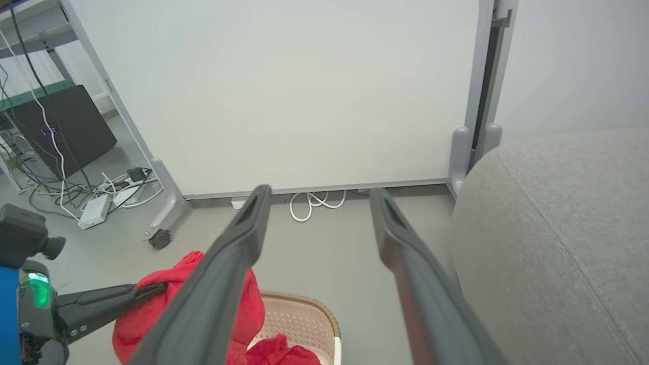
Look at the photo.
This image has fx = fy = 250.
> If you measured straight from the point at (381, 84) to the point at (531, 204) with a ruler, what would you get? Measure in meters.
Somewhere around 0.443 meters.
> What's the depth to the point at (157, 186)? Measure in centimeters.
About 118.8 centimeters from the camera.
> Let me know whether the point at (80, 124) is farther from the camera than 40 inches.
Yes.
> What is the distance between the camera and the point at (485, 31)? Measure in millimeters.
It's roughly 526 millimeters from the lens.
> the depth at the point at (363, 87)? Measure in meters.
About 0.625 meters from the camera.
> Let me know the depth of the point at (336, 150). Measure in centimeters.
73.8 centimeters, roughly.
